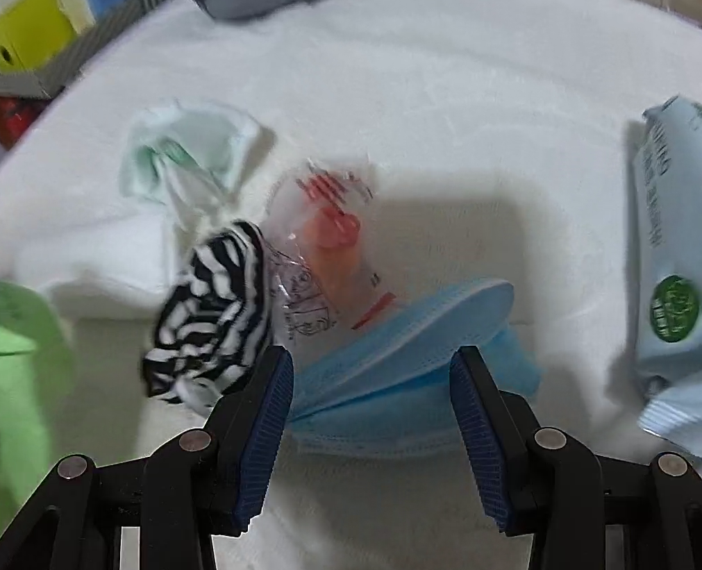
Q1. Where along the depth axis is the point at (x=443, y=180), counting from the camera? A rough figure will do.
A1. 0.19 meters

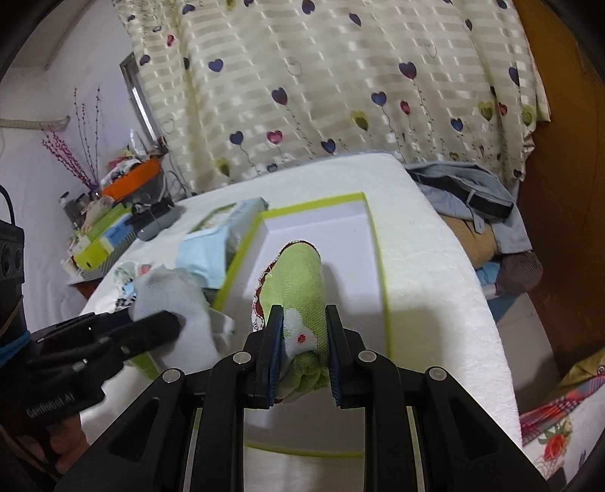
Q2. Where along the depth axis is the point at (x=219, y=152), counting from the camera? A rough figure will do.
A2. 0.70 meters

